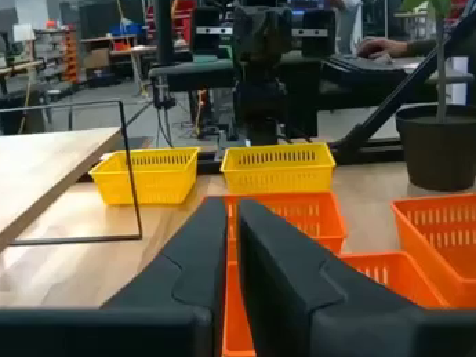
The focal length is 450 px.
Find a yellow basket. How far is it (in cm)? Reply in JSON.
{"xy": [291, 167], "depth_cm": 62.9}
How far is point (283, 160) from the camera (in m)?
0.70
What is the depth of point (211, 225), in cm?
8.7
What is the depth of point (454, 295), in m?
0.34
